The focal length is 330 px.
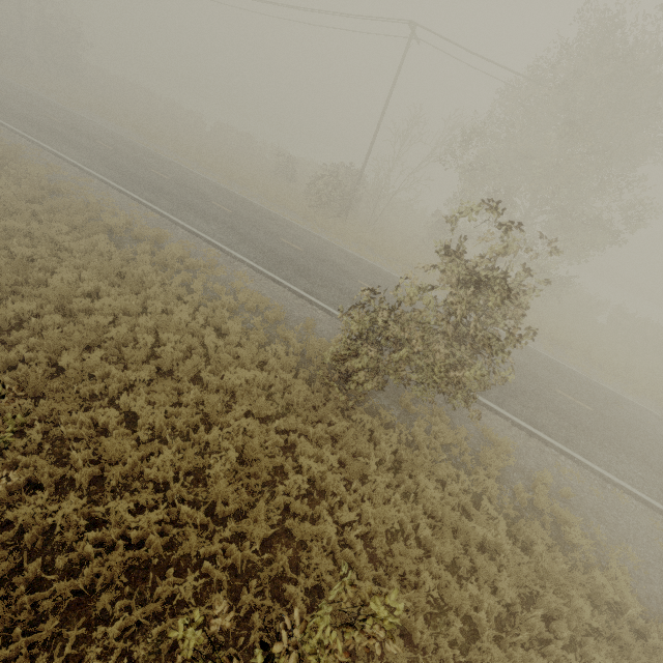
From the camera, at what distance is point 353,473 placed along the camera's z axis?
7.83m

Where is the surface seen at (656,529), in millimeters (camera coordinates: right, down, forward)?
(9529, 5821, 9727)

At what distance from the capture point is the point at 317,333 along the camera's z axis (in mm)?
12367

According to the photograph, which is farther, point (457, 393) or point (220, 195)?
point (220, 195)

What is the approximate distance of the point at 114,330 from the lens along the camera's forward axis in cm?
880

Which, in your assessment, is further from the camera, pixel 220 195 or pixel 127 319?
pixel 220 195

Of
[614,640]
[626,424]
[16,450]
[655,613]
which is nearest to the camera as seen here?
[16,450]

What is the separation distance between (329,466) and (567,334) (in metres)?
19.2

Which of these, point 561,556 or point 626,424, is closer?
point 561,556

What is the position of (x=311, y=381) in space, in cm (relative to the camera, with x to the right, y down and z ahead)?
(-63, 157, 1034)

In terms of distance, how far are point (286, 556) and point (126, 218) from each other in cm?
1431

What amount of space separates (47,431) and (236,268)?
9.12 metres

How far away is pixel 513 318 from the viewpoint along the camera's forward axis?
970cm

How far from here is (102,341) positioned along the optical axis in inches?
358

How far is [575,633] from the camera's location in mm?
6805

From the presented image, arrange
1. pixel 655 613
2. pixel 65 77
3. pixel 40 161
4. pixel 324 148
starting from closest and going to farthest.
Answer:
1. pixel 655 613
2. pixel 40 161
3. pixel 65 77
4. pixel 324 148

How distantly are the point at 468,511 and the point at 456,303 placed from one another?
5.31 metres

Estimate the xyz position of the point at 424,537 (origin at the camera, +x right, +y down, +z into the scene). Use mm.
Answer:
(2053, 4553, 7340)

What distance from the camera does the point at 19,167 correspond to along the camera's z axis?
14945 millimetres

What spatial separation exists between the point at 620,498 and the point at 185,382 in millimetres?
13309

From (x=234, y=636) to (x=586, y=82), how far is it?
73.2ft

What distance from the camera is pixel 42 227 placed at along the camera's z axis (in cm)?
1220
